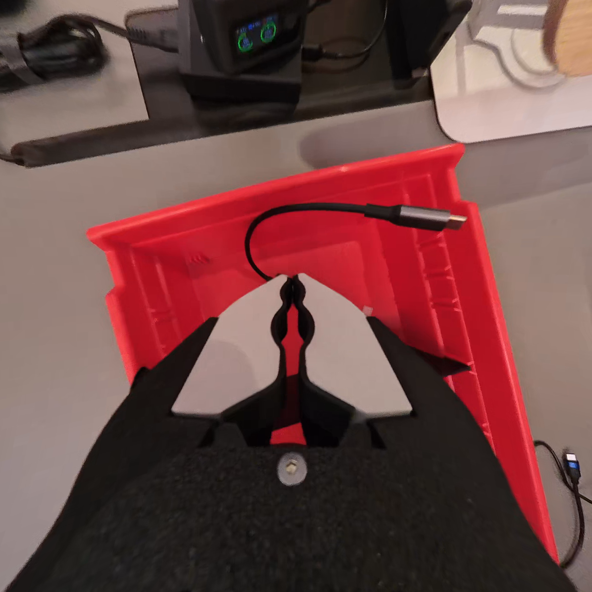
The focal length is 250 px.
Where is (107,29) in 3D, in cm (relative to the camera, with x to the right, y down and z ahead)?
(-14.8, -20.9, 19.5)

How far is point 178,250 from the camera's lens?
0.181m

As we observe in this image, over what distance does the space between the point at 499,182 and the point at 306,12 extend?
0.770 feet

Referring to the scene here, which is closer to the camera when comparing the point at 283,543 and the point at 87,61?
the point at 283,543

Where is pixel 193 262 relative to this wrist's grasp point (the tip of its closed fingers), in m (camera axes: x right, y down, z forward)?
(-0.087, -0.019, 0.073)

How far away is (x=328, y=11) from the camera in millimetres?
235

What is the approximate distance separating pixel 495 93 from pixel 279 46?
221 mm

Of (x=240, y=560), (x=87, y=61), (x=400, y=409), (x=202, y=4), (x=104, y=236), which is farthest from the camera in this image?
(x=87, y=61)

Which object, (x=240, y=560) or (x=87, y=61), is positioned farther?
(x=87, y=61)

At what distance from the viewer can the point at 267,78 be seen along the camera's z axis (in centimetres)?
20.6

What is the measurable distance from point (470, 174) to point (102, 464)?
0.338 metres

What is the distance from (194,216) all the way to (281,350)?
98 mm

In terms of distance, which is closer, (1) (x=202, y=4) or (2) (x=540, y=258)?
(1) (x=202, y=4)

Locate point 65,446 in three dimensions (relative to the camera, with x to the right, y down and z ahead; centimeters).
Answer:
(-20.8, 13.6, 22.4)

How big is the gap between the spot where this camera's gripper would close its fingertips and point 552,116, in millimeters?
337

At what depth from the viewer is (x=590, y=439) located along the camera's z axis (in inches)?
10.84

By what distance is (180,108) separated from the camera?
0.226m

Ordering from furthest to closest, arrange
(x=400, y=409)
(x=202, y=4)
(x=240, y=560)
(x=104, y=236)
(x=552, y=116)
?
(x=552, y=116) > (x=202, y=4) > (x=104, y=236) > (x=400, y=409) > (x=240, y=560)

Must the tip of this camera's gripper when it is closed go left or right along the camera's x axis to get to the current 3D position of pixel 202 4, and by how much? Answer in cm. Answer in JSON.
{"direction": "left", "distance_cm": 5.8}

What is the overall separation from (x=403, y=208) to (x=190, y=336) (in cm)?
10.3

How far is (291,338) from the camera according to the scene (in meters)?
0.238

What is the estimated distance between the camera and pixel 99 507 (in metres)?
0.047

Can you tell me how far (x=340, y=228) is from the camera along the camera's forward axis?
0.785 ft

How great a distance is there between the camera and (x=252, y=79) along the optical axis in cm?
20.5

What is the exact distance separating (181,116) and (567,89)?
389 millimetres

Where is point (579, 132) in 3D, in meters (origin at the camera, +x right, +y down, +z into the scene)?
(0.301, -0.173, 0.264)

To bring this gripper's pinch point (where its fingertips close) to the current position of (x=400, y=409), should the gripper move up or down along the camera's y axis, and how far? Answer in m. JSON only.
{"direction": "down", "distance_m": 0.039}
